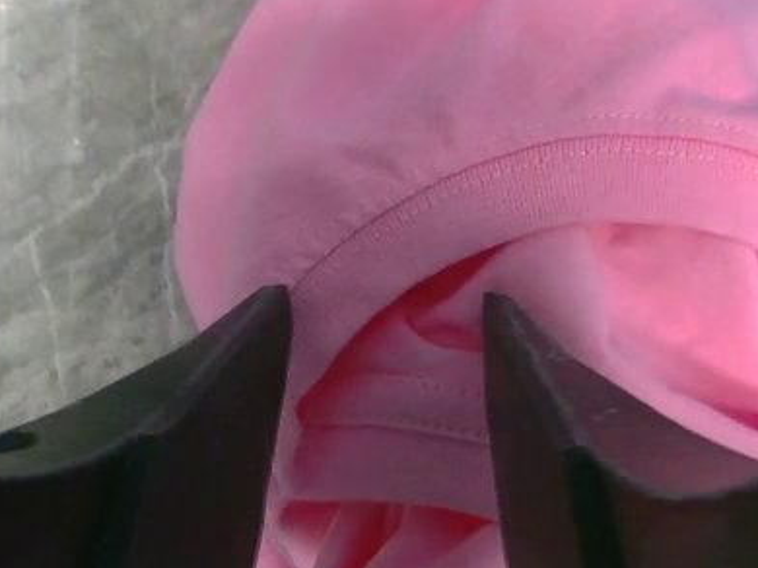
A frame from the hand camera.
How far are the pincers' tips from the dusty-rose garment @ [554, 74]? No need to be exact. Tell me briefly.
Around 56 millimetres to the dusty-rose garment.

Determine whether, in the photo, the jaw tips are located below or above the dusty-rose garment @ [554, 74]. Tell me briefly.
In the photo, the jaw tips are below the dusty-rose garment @ [554, 74].

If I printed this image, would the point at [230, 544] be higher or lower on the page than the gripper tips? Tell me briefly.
The point at [230, 544] is lower in the image.

